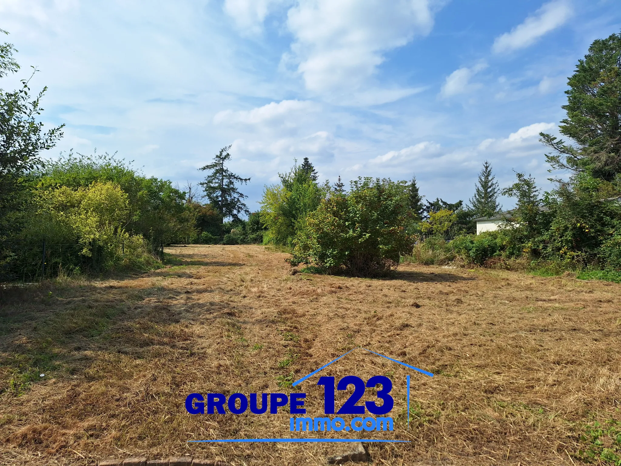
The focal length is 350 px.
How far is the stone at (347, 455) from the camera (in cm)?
236.7
